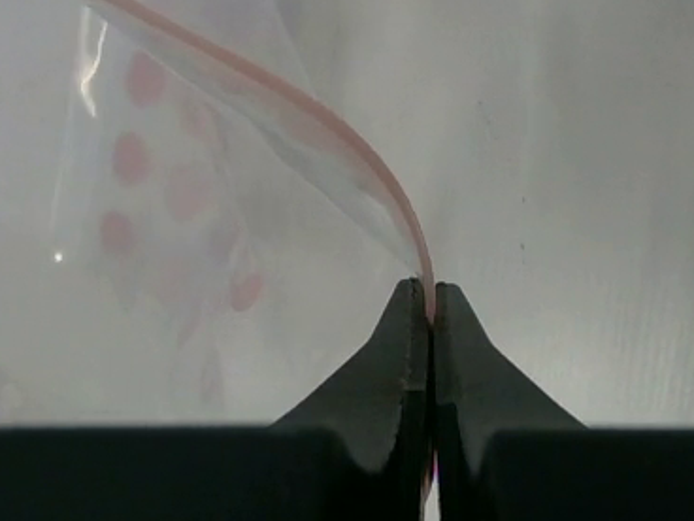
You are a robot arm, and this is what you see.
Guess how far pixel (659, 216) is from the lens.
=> Around 8.8 inches
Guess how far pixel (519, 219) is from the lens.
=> Around 9.9 inches
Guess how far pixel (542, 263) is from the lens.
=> Around 9.8 inches
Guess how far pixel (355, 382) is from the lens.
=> Around 3.8 inches
